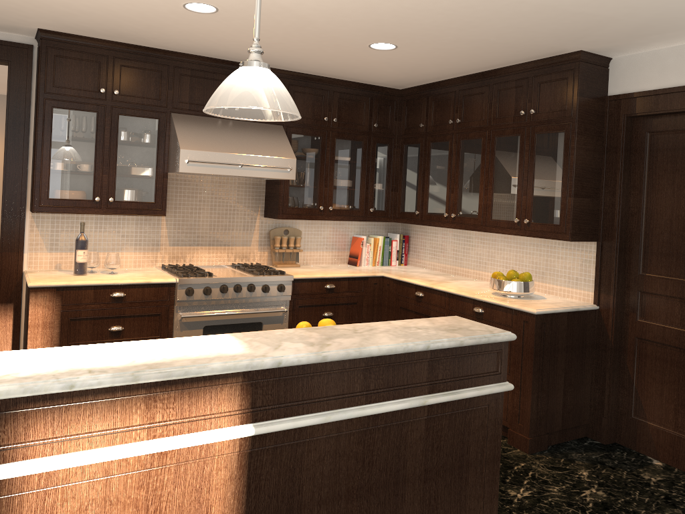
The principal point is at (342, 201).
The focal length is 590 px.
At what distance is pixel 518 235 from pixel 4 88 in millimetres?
5907

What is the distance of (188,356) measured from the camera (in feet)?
5.38

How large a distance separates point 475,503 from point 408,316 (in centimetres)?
275

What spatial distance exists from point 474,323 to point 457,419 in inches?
15.0

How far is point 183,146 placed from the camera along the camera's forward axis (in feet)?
14.0

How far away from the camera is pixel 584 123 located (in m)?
3.92

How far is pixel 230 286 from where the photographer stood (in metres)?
4.40

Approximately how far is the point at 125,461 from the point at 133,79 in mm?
3408

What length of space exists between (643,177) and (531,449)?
6.21ft

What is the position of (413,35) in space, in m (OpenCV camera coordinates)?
(0.44, -1.04, 3.70)

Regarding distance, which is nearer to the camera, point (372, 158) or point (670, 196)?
point (670, 196)

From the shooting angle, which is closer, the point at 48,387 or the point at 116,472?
the point at 48,387

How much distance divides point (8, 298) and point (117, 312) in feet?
2.87

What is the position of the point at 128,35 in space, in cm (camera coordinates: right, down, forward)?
(-147, -114, 406)

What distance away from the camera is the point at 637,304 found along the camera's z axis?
12.7 ft

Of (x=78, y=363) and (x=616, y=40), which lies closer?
(x=78, y=363)

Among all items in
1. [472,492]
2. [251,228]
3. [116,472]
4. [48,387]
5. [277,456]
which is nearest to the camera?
[48,387]

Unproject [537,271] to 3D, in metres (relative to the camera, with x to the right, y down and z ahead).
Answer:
(1.48, 0.53, 4.49)

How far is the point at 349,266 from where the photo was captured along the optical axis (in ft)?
18.2

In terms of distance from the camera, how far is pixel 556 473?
11.4 ft

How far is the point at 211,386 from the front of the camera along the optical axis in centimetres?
160

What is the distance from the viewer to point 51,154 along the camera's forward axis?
4088 millimetres

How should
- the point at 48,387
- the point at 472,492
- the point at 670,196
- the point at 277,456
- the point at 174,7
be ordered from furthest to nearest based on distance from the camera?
the point at 670,196 > the point at 174,7 > the point at 472,492 > the point at 277,456 > the point at 48,387
